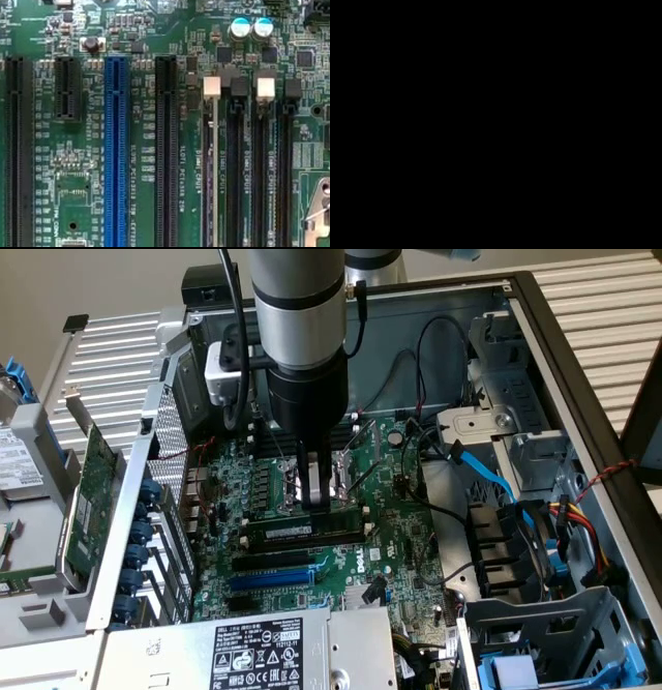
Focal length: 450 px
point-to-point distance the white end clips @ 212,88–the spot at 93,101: 52 mm
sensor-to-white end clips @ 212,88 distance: 173 mm
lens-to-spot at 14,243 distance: 184 mm
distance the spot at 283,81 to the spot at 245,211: 56 mm
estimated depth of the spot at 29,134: 191 mm
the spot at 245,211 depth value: 186 mm
